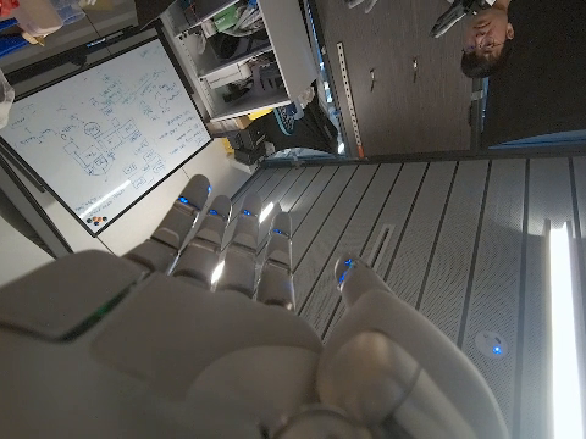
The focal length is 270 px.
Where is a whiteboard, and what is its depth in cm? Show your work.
Location: (103, 128)
Endpoints: (40, 182), (176, 71)
Size in pixels = sqrt((176 - 40)^2 + (182 - 71)^2) = 176 px
Actual size: about 111.2 cm
Depth = focal length * actual size / size in pixels = 270 * 111.2 / 176 = 170.6 cm
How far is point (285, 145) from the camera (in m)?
2.653
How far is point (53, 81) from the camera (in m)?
1.511
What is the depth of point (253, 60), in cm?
202.0
